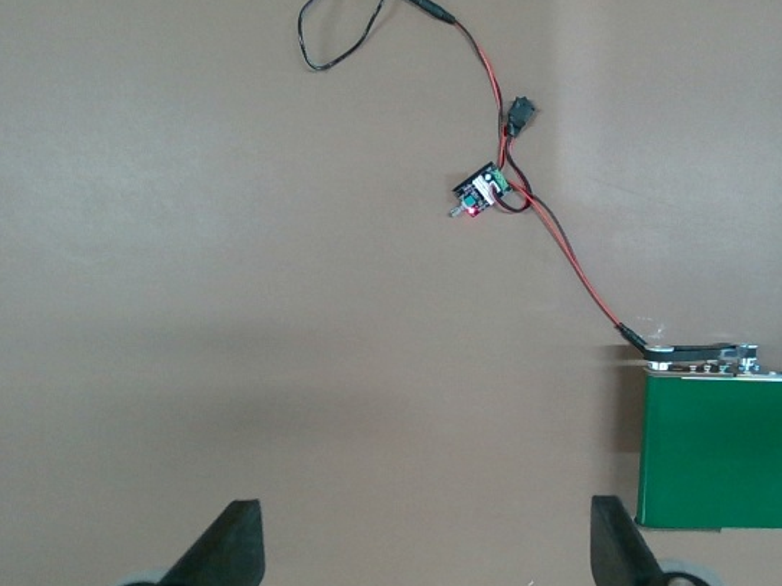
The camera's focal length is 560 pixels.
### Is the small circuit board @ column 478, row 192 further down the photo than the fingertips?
No.

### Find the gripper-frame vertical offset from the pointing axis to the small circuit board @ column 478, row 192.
The gripper should go 5 in up.

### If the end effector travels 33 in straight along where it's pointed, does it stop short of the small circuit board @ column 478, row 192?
No.

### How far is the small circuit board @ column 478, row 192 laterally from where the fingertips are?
It's 1 in to the right.

